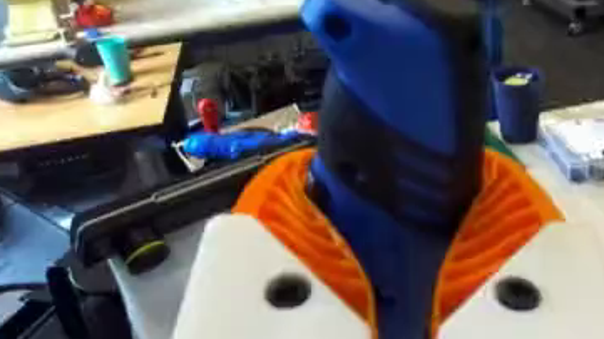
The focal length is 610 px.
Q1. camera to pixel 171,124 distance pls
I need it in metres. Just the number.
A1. 1.560

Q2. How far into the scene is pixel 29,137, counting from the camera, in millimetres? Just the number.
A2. 1485

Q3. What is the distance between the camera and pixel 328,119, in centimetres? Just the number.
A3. 14.6

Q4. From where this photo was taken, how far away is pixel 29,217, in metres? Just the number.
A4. 0.879

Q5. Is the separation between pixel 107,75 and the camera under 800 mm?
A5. No.

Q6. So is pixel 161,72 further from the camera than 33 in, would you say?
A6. Yes.

